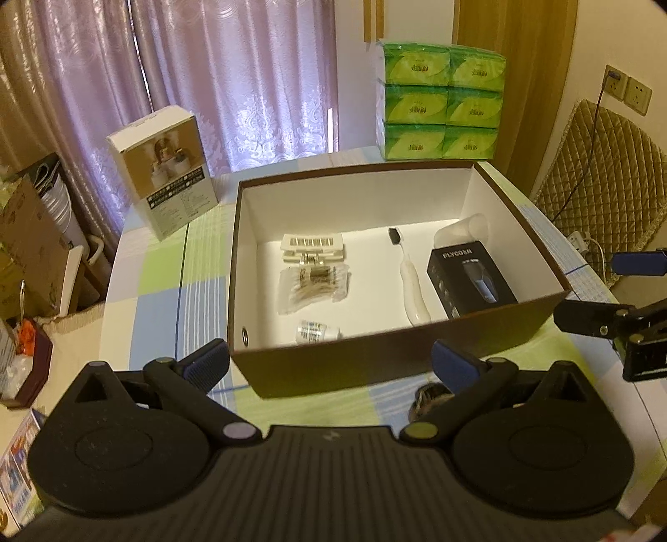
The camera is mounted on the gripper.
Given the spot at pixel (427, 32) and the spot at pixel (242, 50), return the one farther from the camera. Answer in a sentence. Depth comparison of the spot at pixel (427, 32) and the spot at pixel (242, 50): the farther is the spot at pixel (242, 50).
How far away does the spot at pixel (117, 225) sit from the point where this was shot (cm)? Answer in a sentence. The depth of the spot at pixel (117, 225) is 133.9cm.
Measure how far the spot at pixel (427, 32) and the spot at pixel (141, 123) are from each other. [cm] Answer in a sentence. Measured point to point, the spot at pixel (427, 32) and the spot at pixel (141, 123) are 67.9cm apart.
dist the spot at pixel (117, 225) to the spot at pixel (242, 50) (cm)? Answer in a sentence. The Euclidean distance from the spot at pixel (117, 225) to the spot at pixel (242, 50) measures 106.4cm.
